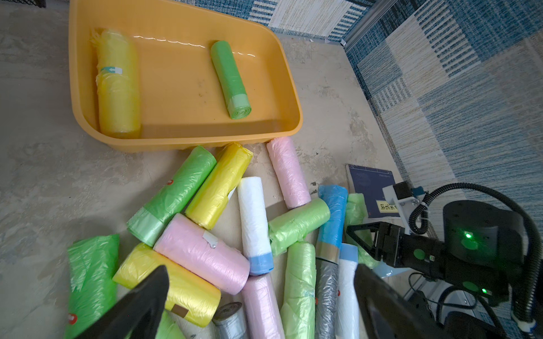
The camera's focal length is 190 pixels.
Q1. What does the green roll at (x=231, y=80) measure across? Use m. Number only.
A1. 0.042

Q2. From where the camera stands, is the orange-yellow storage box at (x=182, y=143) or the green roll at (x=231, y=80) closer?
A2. orange-yellow storage box

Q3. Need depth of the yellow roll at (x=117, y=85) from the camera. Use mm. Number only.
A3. 265

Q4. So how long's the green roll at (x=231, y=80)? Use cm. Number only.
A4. 15.1

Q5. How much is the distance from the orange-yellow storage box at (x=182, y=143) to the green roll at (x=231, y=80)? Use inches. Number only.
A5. 6.5

